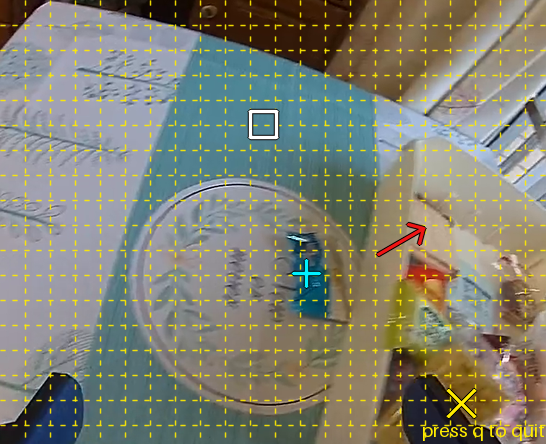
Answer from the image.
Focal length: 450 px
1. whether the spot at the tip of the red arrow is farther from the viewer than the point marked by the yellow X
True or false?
true
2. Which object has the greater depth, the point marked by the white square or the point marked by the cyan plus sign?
the point marked by the white square
